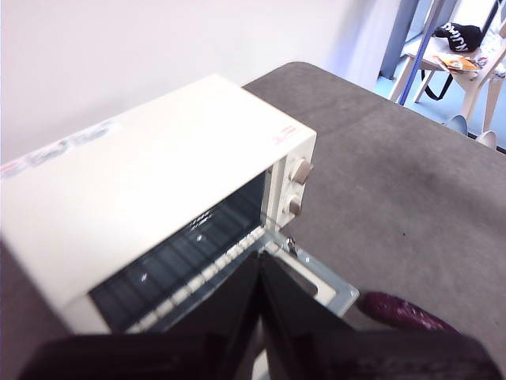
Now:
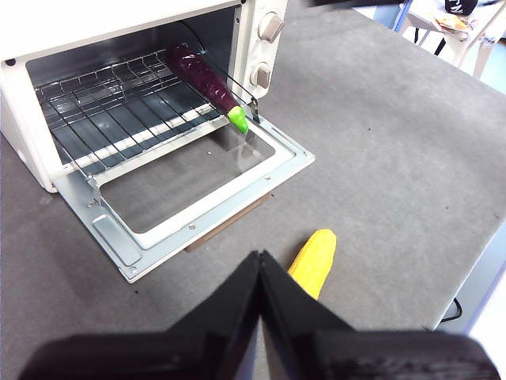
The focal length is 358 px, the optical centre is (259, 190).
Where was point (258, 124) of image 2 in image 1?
[296, 257]
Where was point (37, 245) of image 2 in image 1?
out of view
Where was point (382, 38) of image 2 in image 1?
[399, 119]
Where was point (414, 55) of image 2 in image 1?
[435, 135]
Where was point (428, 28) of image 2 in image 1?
[434, 69]
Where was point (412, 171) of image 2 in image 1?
[455, 282]
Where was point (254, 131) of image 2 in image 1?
[291, 264]
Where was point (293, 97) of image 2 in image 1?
[323, 206]
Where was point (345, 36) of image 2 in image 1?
[362, 123]
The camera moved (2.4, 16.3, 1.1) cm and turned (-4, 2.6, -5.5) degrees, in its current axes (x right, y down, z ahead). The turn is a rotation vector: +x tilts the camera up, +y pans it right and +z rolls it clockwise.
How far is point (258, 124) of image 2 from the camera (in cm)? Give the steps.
Match in image 1: (296, 257)
Lens distortion: small
Corrected for the turn = (296, 257) rotated by (4, -2.6, 5.5) degrees = (274, 234)
Shift in y = 234 - 124 = 110 px
Pixels from centre = 234 - 190 = 44 px
Depth = (focal length · move down - pixels from centre · move ahead) / shift = (358 · 16.3 - 44 · 1.1) / 110 = (5835.4 - 48.4) / 110 = 5787 / 110 = 52.6 cm
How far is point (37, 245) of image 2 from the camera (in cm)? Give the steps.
Match in image 1: out of view, so can't triangulate
Estimated depth ≈ 40.8 cm
